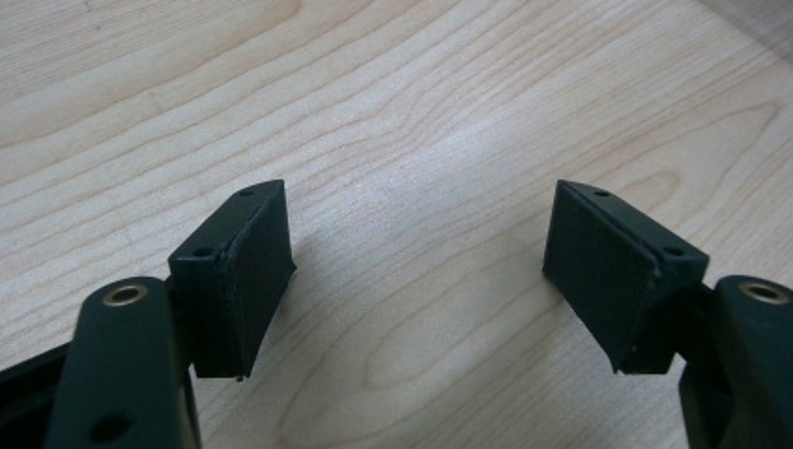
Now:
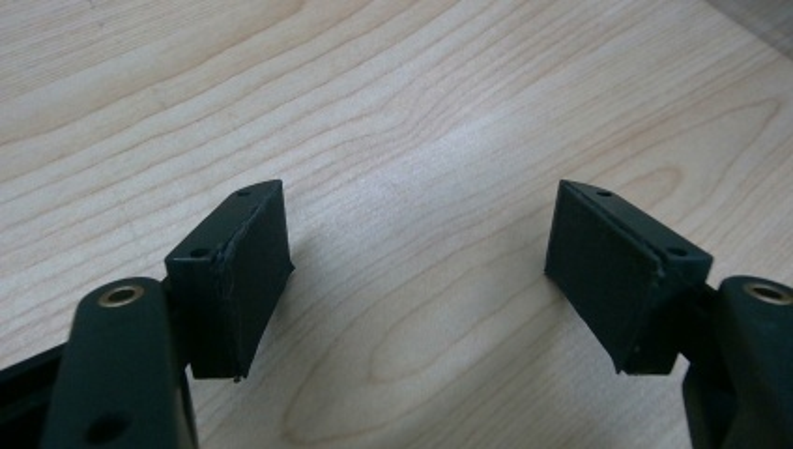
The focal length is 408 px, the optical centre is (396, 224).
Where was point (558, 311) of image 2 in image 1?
[555, 316]
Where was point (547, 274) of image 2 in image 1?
[545, 274]
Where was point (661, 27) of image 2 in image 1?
[659, 30]
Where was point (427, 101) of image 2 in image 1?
[424, 105]
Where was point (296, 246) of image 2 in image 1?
[292, 251]
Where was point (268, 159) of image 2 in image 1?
[264, 164]
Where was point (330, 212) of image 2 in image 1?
[326, 217]
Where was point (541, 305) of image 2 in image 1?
[538, 311]
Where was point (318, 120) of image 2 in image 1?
[315, 124]
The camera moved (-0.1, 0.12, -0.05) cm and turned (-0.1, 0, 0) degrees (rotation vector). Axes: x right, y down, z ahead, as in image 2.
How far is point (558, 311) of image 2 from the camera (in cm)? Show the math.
In image 1: (555, 316)
Lens distortion: small
Corrected for the turn = (555, 316) rotated by (0.1, 0, 0) degrees = (555, 315)
Shift in y = 315 - 311 = 4 px, too small to triangulate
Depth ~ 10.4 cm
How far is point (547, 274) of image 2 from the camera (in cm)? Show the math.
In image 1: (545, 274)
Lens distortion: small
Corrected for the turn = (545, 274) rotated by (0.1, 0, 0) degrees = (545, 273)
Shift in x = 545 - 547 = -2 px, too small to triangulate
Depth ~ 10.7 cm
